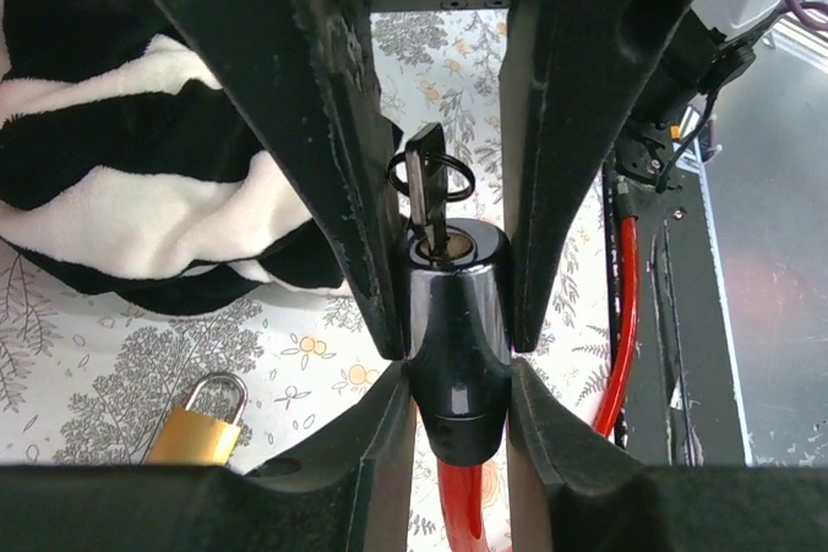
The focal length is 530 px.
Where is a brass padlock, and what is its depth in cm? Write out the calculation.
Location: (196, 441)
Endpoints: (174, 410), (236, 441)
Size in the image = sqrt((236 - 174)^2 + (441 - 410)^2) = 69 px
True size ≈ 3.7 cm
Distance = focal length * true size / size in the image = 530 * 3.7 / 69 = 28.4 cm
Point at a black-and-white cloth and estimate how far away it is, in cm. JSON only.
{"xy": [127, 184], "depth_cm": 24.3}
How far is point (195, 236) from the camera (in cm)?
26.7
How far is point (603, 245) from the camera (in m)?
0.47
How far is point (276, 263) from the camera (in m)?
0.30
